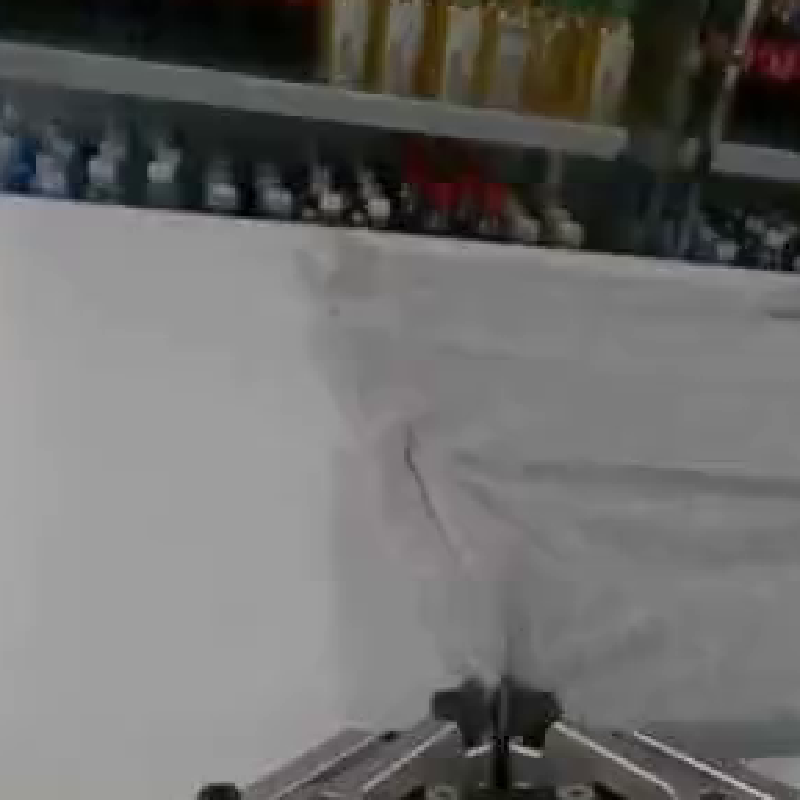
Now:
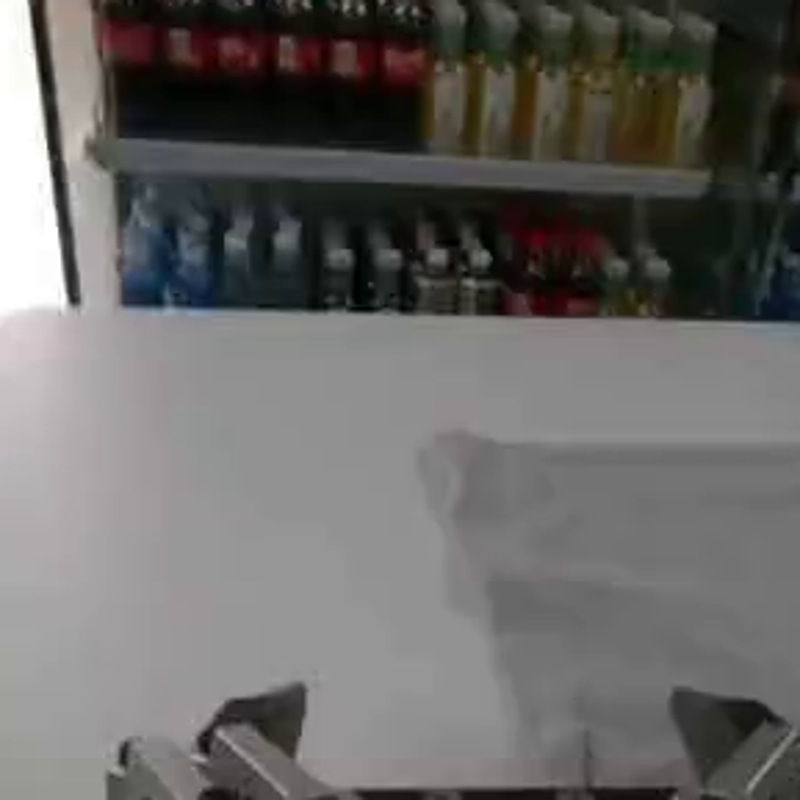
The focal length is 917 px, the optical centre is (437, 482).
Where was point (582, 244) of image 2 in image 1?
[490, 201]
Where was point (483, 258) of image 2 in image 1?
[382, 207]
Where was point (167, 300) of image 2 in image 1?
hidden
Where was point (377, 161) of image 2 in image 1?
[267, 87]
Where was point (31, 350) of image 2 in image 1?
out of view
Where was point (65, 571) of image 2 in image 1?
out of view
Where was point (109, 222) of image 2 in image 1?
out of view
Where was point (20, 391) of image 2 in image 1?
out of view
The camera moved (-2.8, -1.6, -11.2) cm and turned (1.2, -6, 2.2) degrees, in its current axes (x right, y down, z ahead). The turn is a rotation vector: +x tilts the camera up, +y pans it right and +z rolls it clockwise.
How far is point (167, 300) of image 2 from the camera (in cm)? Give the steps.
In image 1: hidden, so can't triangulate
Estimated depth ≈ 135.3 cm
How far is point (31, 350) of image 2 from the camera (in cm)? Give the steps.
In image 1: out of view, so can't triangulate
Estimated depth ≈ 54.3 cm
